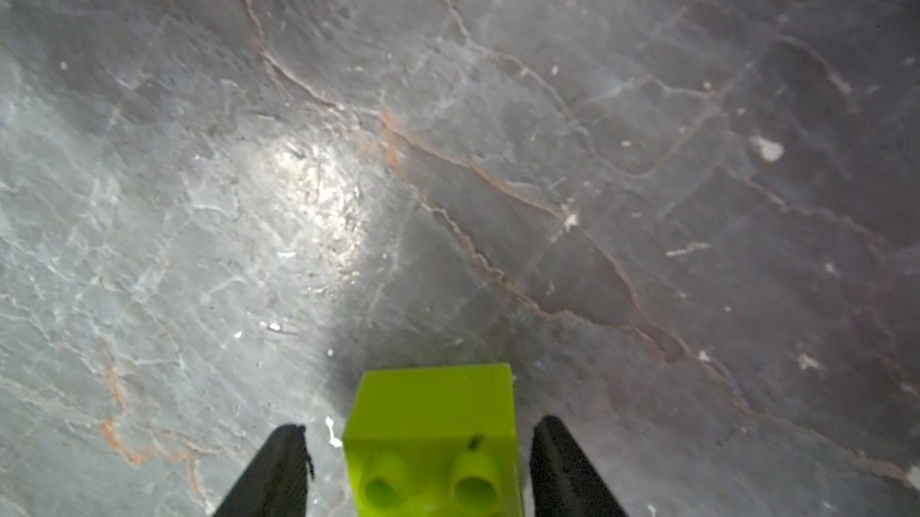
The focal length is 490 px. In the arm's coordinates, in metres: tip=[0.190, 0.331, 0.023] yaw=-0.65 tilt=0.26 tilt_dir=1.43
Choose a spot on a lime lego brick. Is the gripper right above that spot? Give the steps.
Lime lego brick: at (432, 425)
Going straight down, the gripper lands at: (417, 466)
Error right in the image ≈ 0.003 m
Error up in the image ≈ 0.012 m
Image right, in the arm's axes = (cos(yaw), sin(yaw)) = (cos(-0.65), sin(-0.65)) = (0.796, -0.605)
Image up, in the arm's axes = (-sin(yaw), cos(yaw)) = (0.605, 0.796)
Move = error right * image right + error up * image up = 0.003 * (0.796, -0.605) + 0.012 * (0.605, 0.796) = (0.010, 0.008) m
Goal = tip + move = (0.190, 0.331) + (0.010, 0.008) = (0.200, 0.339) m
Distance to move = sqrt(0.010^2 + 0.008^2) = 0.013 m
Lined up (within 0.02 m)? 0.013 < 0.02, so yes
